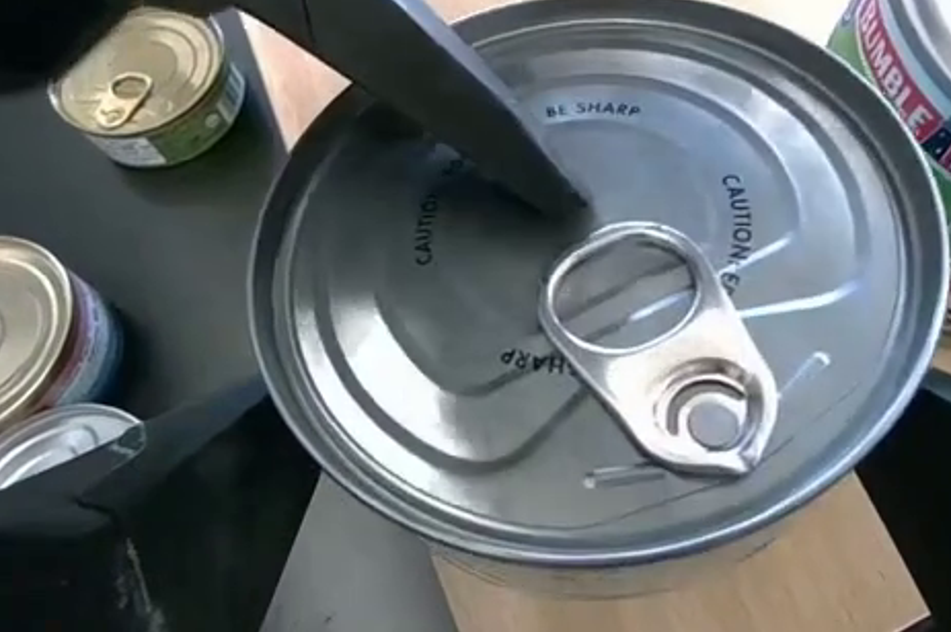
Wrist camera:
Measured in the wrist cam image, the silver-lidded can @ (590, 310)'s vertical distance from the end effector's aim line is 2 cm up.
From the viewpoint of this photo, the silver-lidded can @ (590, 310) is 9 cm away.
